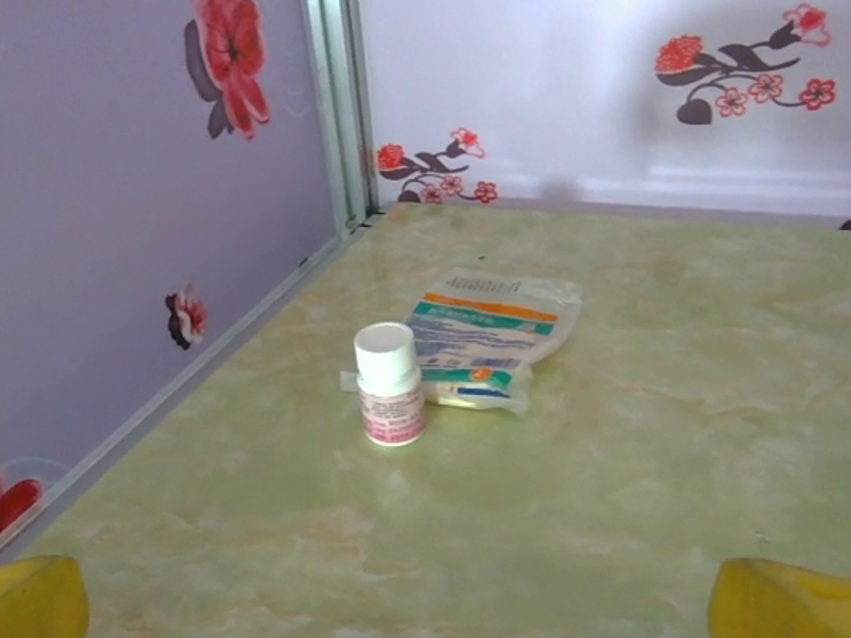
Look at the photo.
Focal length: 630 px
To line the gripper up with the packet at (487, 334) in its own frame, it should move 48 millimetres right and 85 millimetres down.
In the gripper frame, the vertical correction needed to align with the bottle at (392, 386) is 69 millimetres down.
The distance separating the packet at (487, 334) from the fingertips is 255 millimetres.
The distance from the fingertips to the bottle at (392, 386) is 172 millimetres.
